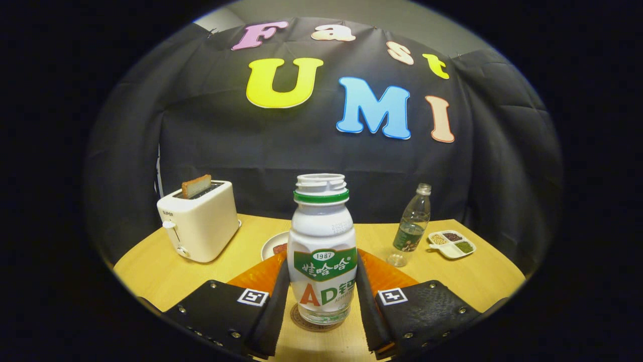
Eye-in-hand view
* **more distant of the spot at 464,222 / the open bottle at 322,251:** spot at 464,222
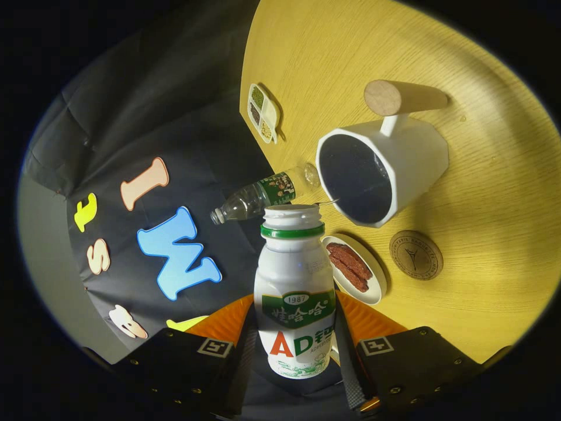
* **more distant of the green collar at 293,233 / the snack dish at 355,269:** snack dish
